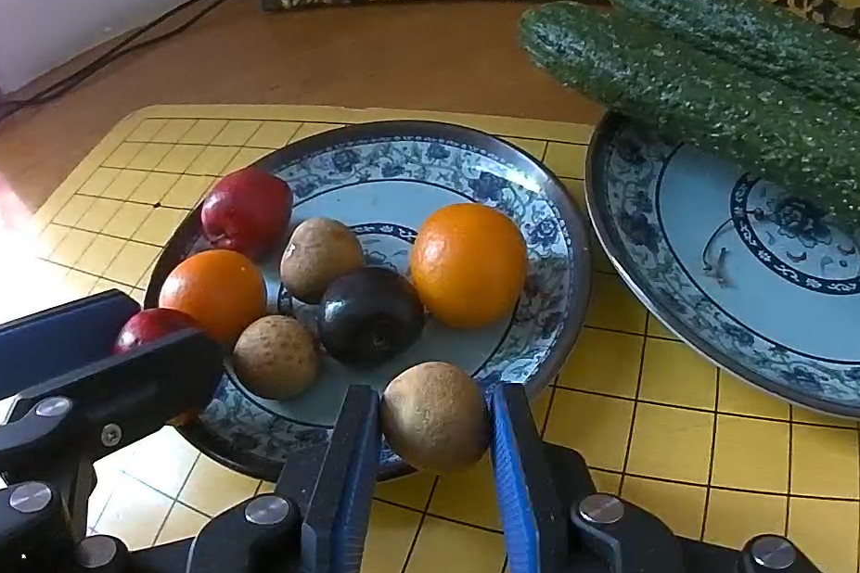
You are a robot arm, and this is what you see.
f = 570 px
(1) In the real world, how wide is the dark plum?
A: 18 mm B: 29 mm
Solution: B
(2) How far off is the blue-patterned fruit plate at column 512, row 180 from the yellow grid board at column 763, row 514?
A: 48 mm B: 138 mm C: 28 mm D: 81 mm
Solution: B
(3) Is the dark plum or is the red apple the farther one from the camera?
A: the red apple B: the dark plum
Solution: A
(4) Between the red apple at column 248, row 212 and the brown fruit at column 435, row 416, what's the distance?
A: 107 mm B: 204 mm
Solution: A
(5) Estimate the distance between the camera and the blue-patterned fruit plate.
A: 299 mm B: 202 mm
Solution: B
